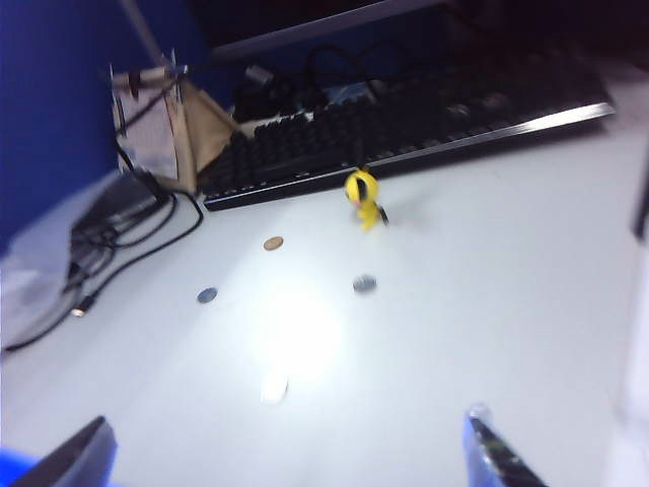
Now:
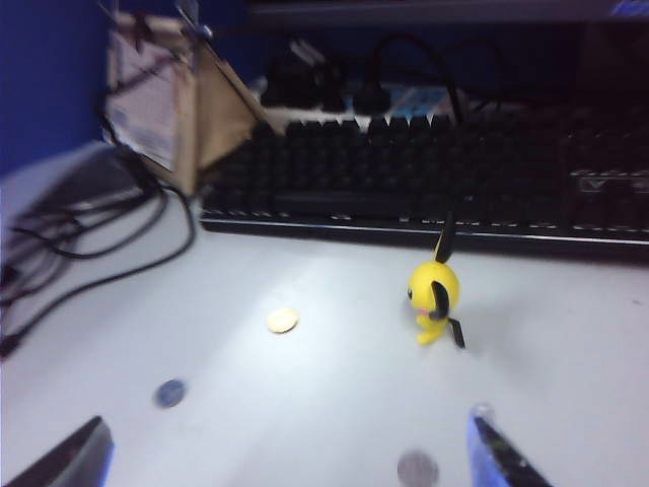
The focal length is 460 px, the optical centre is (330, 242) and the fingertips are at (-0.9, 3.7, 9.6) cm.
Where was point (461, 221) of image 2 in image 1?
[381, 155]
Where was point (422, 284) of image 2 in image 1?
[351, 184]
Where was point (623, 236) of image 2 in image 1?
[480, 136]
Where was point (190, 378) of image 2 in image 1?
[218, 285]
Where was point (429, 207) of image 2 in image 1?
[358, 150]
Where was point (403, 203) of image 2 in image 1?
[341, 152]
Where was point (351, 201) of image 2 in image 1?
[307, 160]
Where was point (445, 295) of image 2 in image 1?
[364, 184]
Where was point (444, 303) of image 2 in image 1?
[363, 188]
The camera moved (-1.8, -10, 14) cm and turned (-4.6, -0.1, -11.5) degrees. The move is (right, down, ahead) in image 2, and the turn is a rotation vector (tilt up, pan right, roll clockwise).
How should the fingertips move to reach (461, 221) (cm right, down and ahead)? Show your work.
Same point in image 1: (381, 155)
Lens distortion: small
Without the rotation = (381, 155) rotated by (4.6, 0.1, 11.5) degrees = (403, 129)
Disparity in y = 129 − 221 = -92 px
Pixels from centre = 129 − 242 = -113 px
Depth = (focal length × move down − pixels from centre × move ahead) ÷ disparity = (460 × (-10) − (-113) × 14) ÷ (-92) = (-4600 − (-1582)) ÷ (-92) = -3018 ÷ (-92) = 32.8 cm
Right of the camera = (x − centre x) × depth ÷ focal length = (461 − 330) × 32.8 ÷ 460 = 9.3 cm
Down from the camera = (y − centre y) × depth ÷ focal length = (221 − 242) × 32.8 ÷ 460 = -1.5 cm
Offset = (right, down, depth) − fingertips = (9.3, -1.5, 32.8) − (-0.9, 3.7, 9.6) = (10.2, -5.2, 23.2) cm
If I closed now, would that point be between the fingertips? no
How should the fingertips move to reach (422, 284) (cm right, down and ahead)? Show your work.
Same point in image 1: (351, 184)
Lens distortion: small
Without the rotation = (351, 184) rotated by (4.6, 0.1, 11.5) degrees = (367, 152)
Disparity in y = 152 − 284 = -132 px
Pixels from centre = 152 − 242 = -90 px
Depth = (focal length × move down − pixels from centre × move ahead) ÷ disparity = (460 × (-10) − (-90) × 14) ÷ (-132) = (-4600 − (-1260)) ÷ (-132) = -3340 ÷ (-132) = 25.3 cm
Right of the camera = (x − centre x) × depth ÷ focal length = (422 − 330) × 25.3 ÷ 460 = 5.1 cm
Down from the camera = (y − centre y) × depth ÷ focal length = (284 − 242) × 25.3 ÷ 460 = 2.3 cm
Offset = (right, down, depth) − fingertips = (5.1, 2.3, 25.3) − (-0.9, 3.7, 9.6) = (6.0, -1.4, 15.7) cm
If I closed now, would that point be between the fingertips? no
